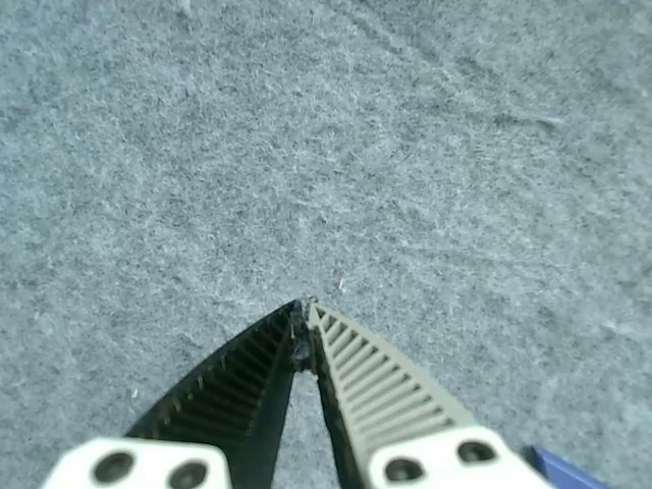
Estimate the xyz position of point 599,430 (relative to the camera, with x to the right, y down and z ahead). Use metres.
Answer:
(0.097, 0.066, 0.164)

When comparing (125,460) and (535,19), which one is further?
(535,19)

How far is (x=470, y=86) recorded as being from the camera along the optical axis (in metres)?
0.153

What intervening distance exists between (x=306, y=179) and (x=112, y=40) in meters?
0.078

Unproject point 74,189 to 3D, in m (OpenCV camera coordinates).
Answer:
(-0.085, -0.019, 0.157)

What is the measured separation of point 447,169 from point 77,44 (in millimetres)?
130

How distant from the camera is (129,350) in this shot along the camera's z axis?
0.162m

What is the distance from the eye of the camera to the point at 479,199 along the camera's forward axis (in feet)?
0.512

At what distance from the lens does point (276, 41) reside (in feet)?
0.499

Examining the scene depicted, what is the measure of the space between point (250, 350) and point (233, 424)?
0.075 feet

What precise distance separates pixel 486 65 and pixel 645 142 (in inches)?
2.35

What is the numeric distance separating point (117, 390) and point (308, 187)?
98mm

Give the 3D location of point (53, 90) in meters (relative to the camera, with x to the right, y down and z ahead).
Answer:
(-0.091, -0.052, 0.154)

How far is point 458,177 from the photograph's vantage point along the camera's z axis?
0.510ft

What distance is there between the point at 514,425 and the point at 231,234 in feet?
0.394

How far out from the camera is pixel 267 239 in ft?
0.519

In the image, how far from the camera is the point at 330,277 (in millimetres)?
159

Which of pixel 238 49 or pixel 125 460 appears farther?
pixel 238 49

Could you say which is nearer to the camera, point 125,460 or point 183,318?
point 125,460

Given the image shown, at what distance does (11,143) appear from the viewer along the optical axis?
0.155m

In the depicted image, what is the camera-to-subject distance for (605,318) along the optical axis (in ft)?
0.525
